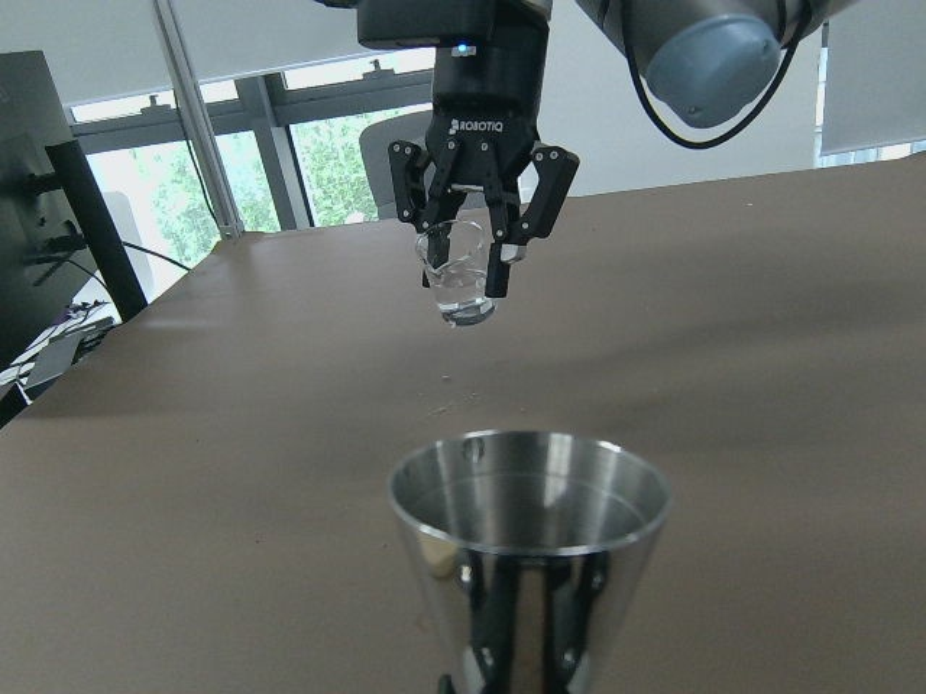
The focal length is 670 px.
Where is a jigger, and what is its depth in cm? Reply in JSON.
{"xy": [527, 535], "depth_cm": 14.3}
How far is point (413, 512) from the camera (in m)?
0.125
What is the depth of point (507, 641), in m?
0.110
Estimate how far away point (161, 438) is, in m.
0.619
